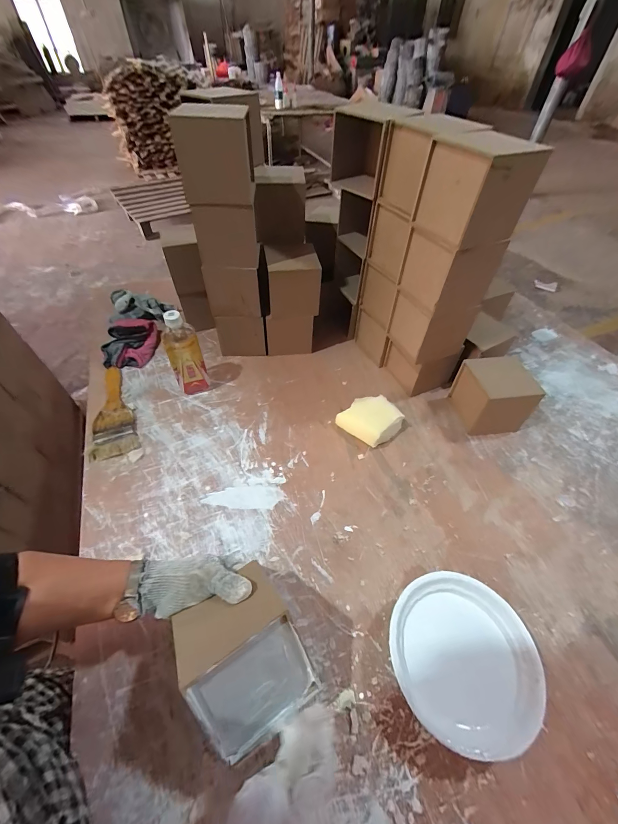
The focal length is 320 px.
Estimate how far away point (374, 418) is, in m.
0.626
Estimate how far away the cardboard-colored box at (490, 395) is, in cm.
65.9
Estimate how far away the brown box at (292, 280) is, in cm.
71.7
